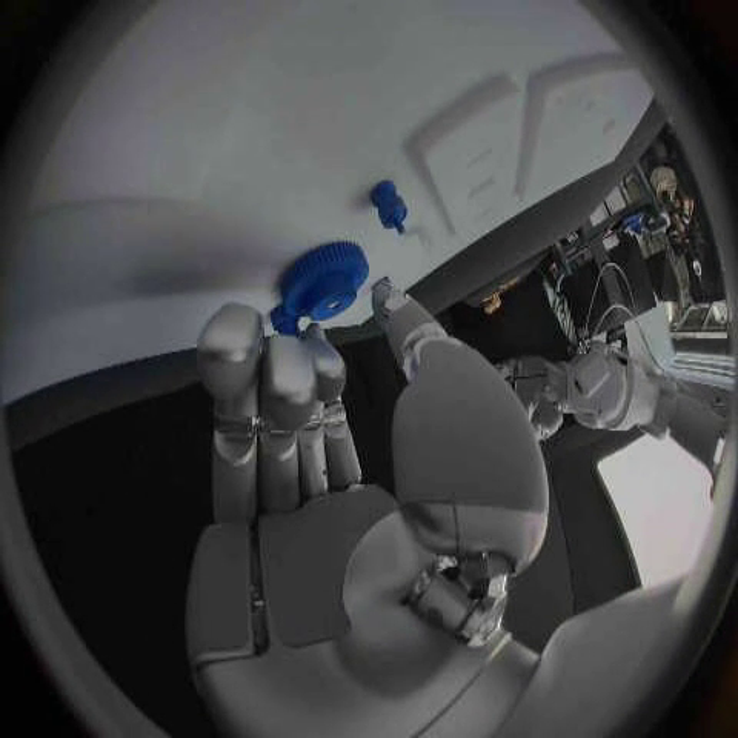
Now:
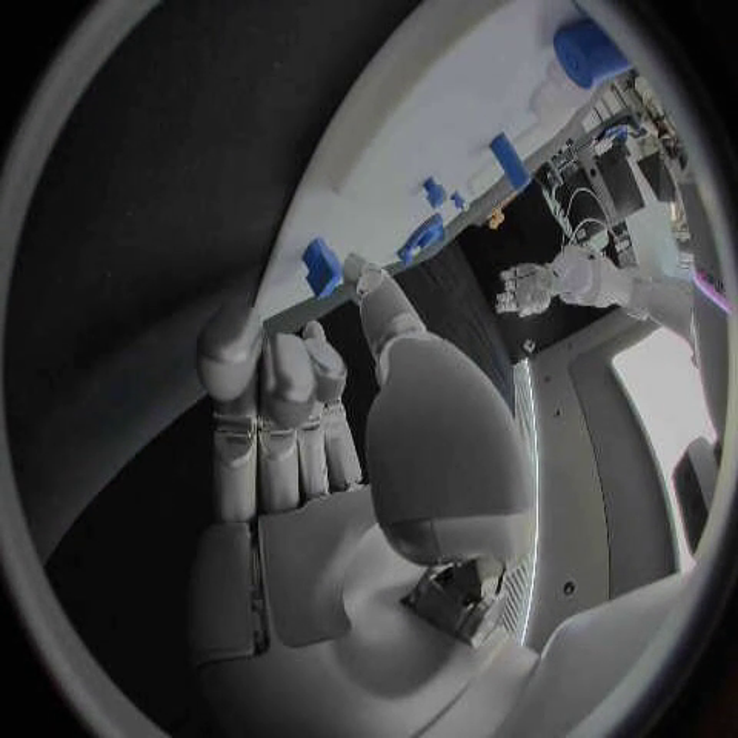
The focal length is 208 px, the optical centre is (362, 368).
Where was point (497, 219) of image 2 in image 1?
[493, 303]
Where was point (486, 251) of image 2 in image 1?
[478, 335]
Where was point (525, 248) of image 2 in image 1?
[518, 338]
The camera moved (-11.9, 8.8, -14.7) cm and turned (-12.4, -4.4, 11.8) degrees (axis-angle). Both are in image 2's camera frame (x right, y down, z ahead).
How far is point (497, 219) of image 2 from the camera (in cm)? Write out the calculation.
In image 1: (493, 303)
Lens distortion: too large to triangulate
Depth by eye ≈ 152.7 cm
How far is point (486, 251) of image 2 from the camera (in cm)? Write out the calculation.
In image 1: (478, 335)
Lens distortion: too large to triangulate
Depth by eye ≈ 222.6 cm
